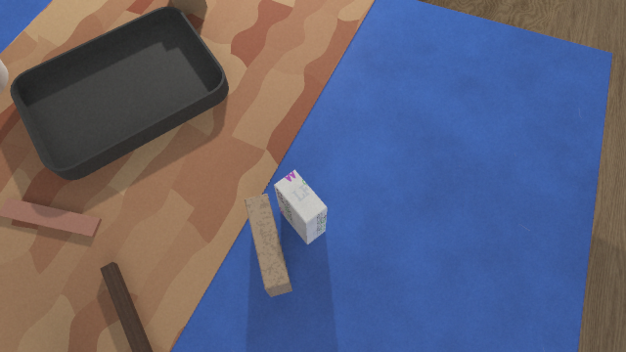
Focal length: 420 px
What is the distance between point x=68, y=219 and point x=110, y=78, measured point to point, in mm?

156 mm.

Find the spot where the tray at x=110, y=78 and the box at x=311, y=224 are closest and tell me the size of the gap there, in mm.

133 mm.

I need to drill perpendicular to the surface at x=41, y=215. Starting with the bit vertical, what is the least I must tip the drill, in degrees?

0°.

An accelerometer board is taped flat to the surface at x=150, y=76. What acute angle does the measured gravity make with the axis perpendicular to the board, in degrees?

0°.

